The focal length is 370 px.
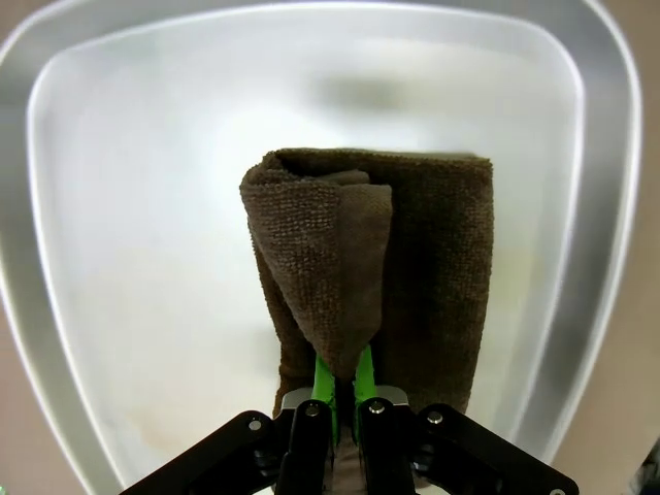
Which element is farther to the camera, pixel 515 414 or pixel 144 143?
pixel 515 414

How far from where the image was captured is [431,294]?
0.428 ft

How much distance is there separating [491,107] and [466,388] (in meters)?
0.11

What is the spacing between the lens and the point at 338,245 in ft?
0.35

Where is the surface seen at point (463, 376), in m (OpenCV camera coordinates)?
(0.053, 0.049, 0.139)

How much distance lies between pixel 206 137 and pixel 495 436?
14.5 centimetres

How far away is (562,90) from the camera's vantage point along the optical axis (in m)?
0.12

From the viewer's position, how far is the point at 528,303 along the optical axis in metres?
0.15

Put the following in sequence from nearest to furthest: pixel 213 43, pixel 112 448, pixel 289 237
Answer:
pixel 289 237 < pixel 213 43 < pixel 112 448

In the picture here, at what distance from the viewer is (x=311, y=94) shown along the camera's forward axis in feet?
0.44

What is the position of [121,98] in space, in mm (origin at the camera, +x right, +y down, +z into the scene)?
(-91, -68, 137)

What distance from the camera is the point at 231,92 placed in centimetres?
13.6

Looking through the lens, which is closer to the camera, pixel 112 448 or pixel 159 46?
pixel 159 46

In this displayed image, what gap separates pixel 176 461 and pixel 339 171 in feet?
0.34

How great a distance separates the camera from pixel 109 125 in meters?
0.14

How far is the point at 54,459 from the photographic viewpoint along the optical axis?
23.1 centimetres

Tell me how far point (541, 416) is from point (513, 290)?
8.0 centimetres

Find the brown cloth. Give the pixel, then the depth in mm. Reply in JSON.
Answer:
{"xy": [413, 268], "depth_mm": 130}
